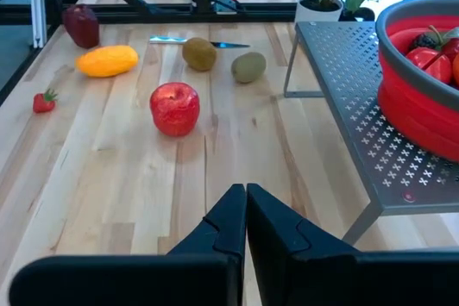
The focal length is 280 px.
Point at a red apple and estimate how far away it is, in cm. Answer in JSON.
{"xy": [175, 97], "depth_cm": 40.8}
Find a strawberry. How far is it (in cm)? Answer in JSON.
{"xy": [45, 99], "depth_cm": 47.8}
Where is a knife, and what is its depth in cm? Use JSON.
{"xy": [155, 40], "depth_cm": 64.4}
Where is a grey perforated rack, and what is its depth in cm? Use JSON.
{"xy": [417, 184], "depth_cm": 23.1}
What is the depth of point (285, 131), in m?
0.459
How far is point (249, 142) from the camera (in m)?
0.443
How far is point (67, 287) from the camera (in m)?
0.034
